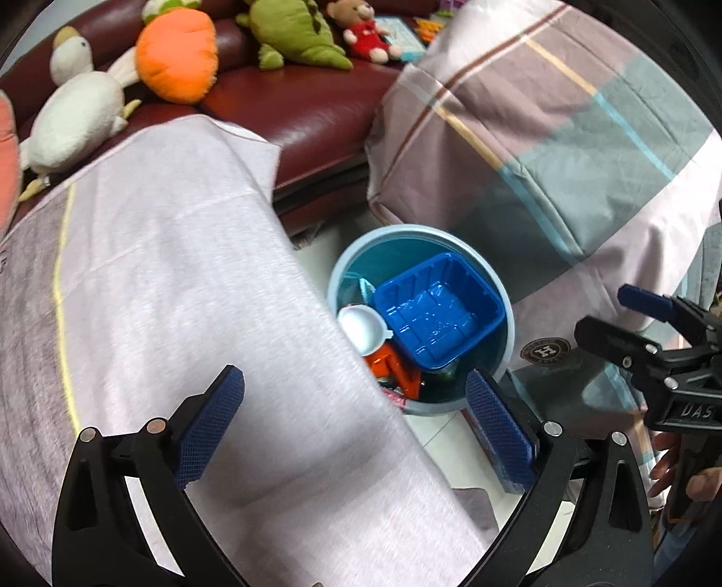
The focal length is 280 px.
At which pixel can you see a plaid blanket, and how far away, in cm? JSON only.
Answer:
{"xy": [563, 135], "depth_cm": 23.9}

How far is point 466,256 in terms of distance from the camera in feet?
1.17

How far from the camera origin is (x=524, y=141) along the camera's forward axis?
0.27 meters

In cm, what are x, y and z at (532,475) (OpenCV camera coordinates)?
(4.8, 4.9, 5.1)

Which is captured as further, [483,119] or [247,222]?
[483,119]

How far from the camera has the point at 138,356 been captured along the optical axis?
6.73 inches

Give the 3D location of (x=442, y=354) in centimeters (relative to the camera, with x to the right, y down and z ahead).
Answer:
(11.5, 7.9, 33.8)

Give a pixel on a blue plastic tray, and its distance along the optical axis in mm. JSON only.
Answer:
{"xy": [432, 316], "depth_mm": 370}

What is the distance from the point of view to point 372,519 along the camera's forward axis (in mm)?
148

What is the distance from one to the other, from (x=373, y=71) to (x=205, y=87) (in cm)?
46.9

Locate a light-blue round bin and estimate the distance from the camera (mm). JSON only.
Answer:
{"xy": [507, 325], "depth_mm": 307}

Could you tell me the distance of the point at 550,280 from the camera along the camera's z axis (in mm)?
297

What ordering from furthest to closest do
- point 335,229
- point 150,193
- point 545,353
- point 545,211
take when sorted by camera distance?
point 335,229
point 545,353
point 545,211
point 150,193

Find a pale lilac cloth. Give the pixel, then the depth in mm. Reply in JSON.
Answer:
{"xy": [180, 294], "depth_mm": 201}

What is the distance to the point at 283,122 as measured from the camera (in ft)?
1.52

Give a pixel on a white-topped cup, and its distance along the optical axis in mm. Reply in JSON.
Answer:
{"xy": [363, 327], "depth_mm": 327}

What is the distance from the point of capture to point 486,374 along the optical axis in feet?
0.32

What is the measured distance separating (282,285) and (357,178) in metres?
0.53

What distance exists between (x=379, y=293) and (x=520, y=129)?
0.29 metres

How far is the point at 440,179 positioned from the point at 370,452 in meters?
0.37

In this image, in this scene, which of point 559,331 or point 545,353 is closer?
point 559,331

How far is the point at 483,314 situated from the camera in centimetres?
34.8
